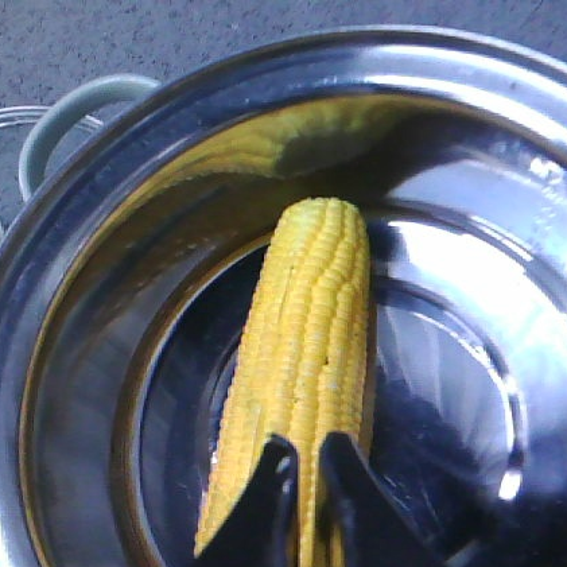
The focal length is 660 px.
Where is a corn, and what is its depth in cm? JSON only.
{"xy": [301, 362], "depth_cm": 22.5}
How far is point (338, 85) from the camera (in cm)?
23.5
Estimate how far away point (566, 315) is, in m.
0.239
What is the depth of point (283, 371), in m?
0.224
